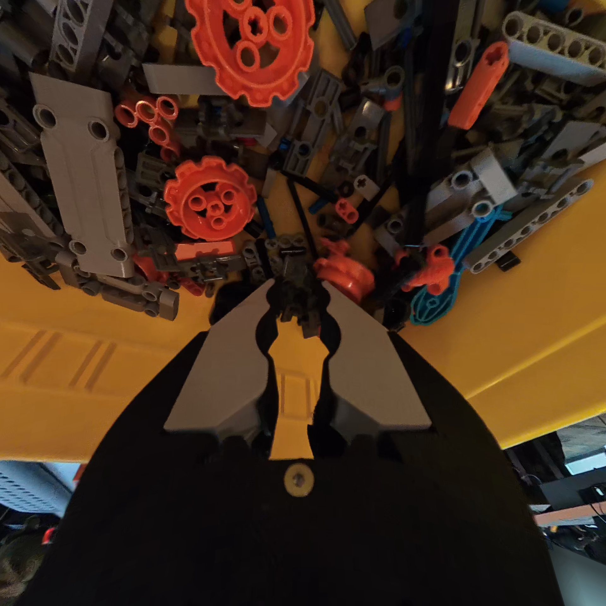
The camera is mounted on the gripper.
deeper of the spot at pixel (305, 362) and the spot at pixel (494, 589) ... The spot at pixel (305, 362)
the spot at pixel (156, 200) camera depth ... 11.5 cm
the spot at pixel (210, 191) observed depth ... 11.5 cm
